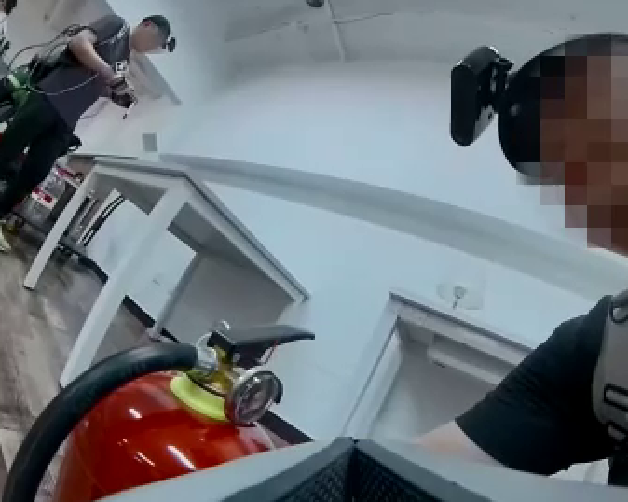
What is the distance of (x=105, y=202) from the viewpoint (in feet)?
10.779

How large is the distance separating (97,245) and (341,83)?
3.075 meters

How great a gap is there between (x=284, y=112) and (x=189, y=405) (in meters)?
2.657

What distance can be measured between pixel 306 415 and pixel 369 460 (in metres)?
1.345

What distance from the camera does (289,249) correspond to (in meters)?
1.787

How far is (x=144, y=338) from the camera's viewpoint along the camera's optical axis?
1.632 m

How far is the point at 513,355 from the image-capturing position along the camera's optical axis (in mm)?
594

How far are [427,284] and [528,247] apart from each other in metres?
0.576

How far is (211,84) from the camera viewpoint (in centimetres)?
338.2

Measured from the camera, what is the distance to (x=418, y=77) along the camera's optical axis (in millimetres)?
2124

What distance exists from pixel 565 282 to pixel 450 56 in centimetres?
205.8

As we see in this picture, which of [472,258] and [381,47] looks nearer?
[472,258]

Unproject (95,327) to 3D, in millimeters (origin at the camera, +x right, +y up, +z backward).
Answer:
(-627, -192, -692)

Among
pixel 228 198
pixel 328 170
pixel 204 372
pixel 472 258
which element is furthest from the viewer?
pixel 228 198

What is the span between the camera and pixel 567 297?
103.8 centimetres

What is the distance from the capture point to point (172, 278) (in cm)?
208.6

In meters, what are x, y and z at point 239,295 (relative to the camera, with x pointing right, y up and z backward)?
(-0.469, -0.271, -1.738)

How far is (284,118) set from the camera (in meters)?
2.397

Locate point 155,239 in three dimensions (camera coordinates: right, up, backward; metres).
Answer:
(-0.466, 0.043, -0.798)

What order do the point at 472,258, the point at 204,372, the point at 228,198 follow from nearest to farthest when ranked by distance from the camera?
the point at 204,372, the point at 472,258, the point at 228,198

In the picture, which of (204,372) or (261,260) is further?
(261,260)

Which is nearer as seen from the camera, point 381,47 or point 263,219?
point 263,219

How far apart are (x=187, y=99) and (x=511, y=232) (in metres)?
3.651
